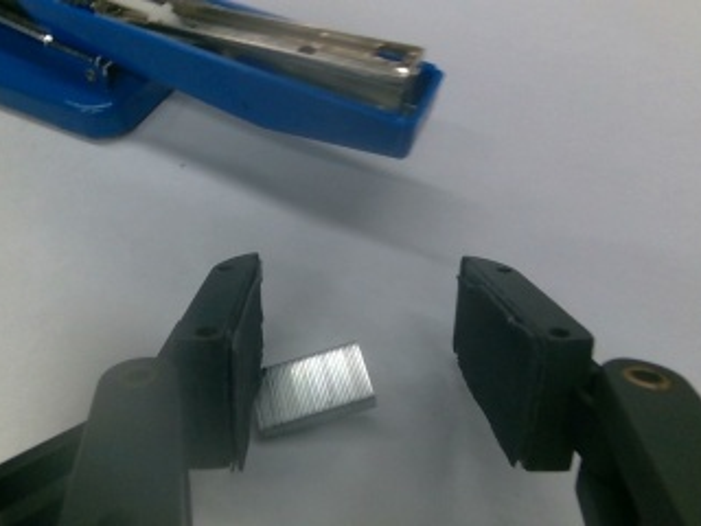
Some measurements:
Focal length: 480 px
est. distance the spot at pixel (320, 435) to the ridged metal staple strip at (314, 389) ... 1.0 cm
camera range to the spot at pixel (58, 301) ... 10.9 cm
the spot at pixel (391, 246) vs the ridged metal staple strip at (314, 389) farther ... The spot at pixel (391, 246)
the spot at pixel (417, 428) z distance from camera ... 10.6 cm
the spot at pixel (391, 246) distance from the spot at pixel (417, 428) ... 4.8 cm
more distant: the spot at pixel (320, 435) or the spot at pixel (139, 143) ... The spot at pixel (139, 143)
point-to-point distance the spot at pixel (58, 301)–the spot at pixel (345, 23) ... 14.5 cm
